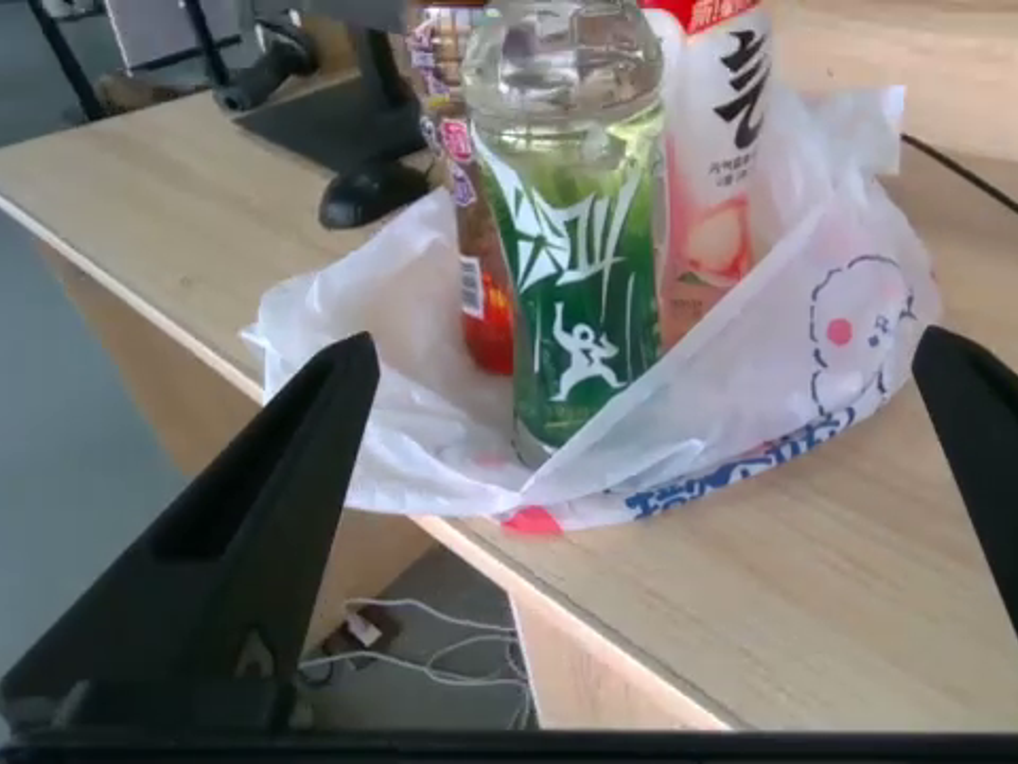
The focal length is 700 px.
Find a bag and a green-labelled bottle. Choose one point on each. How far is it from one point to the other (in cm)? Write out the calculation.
Bag: pixel (836, 361), depth ≈ 28.8 cm
Green-labelled bottle: pixel (560, 255), depth ≈ 23.7 cm
Difference across the image ≈ 11.7 cm
Depth difference = 28.8 − 23.7 = 5.1 cm
Distance = √(difference across the image² + depth difference²) = √(11.7² + 5.1²) = 12.8 cm
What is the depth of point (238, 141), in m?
0.664
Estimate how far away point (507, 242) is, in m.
0.246
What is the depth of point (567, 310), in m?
0.253
